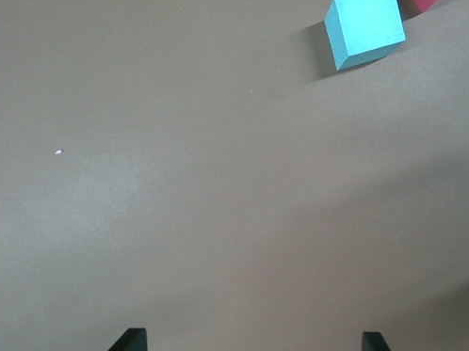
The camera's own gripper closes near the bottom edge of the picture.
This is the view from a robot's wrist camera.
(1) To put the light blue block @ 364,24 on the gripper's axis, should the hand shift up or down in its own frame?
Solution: Shift up.
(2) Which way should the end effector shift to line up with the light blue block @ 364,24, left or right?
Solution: From what I can see, right.
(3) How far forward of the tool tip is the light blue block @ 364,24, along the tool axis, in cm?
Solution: 22.1 centimeters from the fingertips.
